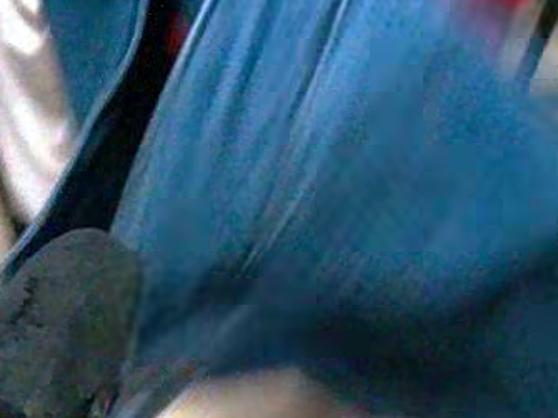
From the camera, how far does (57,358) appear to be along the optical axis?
7.0cm

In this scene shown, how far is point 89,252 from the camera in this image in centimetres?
8.9

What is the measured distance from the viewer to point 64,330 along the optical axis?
2.89 inches

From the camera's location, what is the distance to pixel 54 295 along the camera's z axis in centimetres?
7.8

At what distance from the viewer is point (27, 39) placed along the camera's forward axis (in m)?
0.790

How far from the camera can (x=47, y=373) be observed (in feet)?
0.225

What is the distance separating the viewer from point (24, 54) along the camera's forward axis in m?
0.811

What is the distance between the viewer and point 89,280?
83 mm

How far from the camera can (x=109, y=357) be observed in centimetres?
7.9
